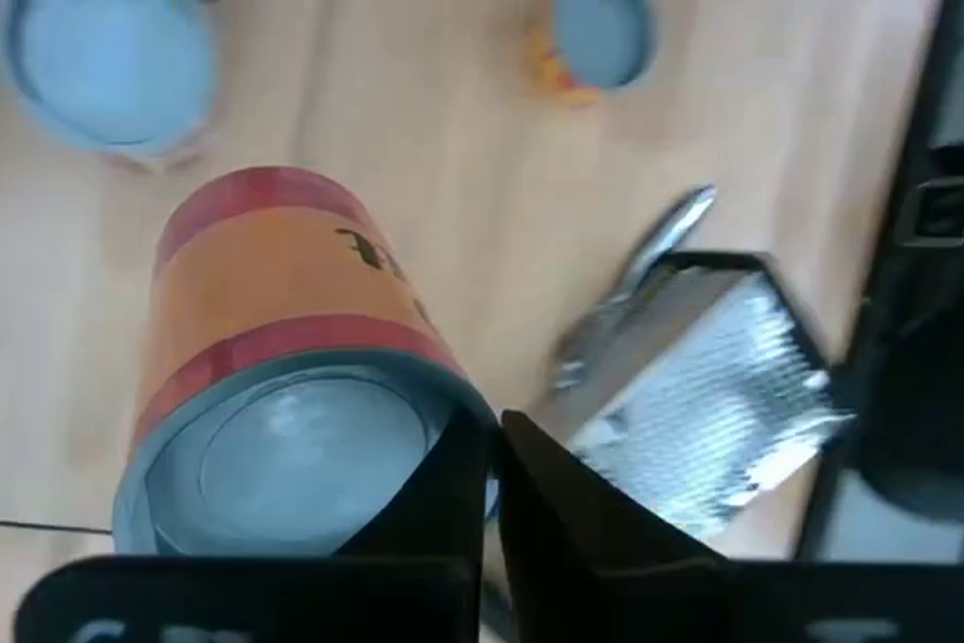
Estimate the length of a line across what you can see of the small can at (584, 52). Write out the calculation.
Actual size ≈ 6.9 cm
Edge pixels: (529, 52), (652, 52)
Size in pixels = 652 - 529 = 123 px
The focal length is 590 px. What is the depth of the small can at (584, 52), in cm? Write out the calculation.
Distance = focal length * actual size / size in pixels = 590 * 6.9 / 123 = 33.1 cm
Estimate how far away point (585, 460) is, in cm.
30.5
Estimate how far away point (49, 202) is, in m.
0.238
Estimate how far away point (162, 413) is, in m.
0.089
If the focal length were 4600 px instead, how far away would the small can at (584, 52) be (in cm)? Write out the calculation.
Distance = focal length * actual size / size in pixels = 4600 * 6.9 / 123 = 258.0 cm
